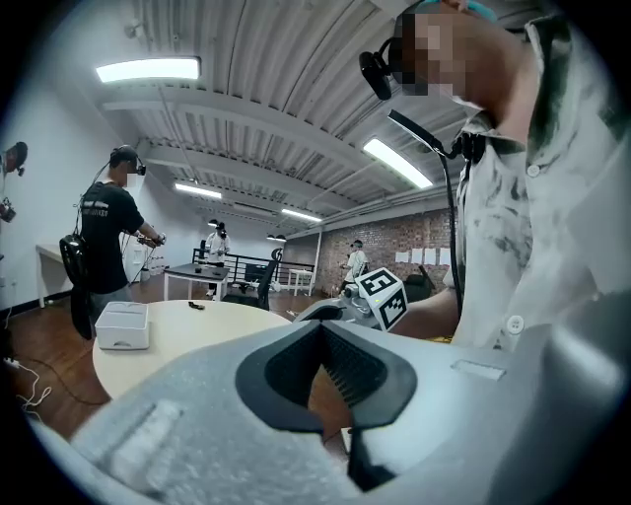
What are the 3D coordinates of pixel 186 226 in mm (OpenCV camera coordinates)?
(-4831, -935, 4519)

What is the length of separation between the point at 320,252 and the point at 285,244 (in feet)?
4.841

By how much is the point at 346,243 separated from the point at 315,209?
1.665 meters

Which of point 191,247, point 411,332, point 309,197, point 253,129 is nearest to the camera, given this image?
point 411,332

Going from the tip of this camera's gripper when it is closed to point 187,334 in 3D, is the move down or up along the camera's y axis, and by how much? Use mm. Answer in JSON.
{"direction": "down", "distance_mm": 330}

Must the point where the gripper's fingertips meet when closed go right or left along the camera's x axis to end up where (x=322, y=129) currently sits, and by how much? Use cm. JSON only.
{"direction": "right", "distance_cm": 9.6}

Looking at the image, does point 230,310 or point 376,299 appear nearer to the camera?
point 376,299

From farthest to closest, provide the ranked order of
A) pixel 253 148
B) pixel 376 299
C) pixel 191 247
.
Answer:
pixel 191 247 > pixel 253 148 > pixel 376 299

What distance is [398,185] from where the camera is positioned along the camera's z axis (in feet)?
8.345

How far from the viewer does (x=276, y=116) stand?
1482 millimetres

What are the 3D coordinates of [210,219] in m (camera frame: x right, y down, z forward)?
(-4.061, -1.231, 4.989)

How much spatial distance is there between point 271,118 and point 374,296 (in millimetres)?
2224

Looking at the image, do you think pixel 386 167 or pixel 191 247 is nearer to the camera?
pixel 386 167

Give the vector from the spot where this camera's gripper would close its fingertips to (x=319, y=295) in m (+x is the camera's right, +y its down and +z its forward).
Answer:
(0.142, 1.508, 5.007)

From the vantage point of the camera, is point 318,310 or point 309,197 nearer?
point 318,310

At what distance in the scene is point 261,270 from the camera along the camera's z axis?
5261 mm

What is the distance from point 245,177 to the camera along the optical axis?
2.783 m

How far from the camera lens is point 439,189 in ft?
6.486

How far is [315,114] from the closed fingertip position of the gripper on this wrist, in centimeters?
233.7

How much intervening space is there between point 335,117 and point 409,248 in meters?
2.666

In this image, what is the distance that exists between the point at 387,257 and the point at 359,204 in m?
1.910

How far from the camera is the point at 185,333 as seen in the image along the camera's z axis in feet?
1.640

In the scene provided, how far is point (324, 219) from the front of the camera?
4658 mm

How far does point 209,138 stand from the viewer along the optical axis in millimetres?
1964

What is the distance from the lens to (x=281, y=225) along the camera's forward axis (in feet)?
17.428

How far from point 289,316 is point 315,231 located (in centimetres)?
343.3

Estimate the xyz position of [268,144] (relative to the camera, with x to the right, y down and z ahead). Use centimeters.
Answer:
(-82.4, -187.6, 221.9)
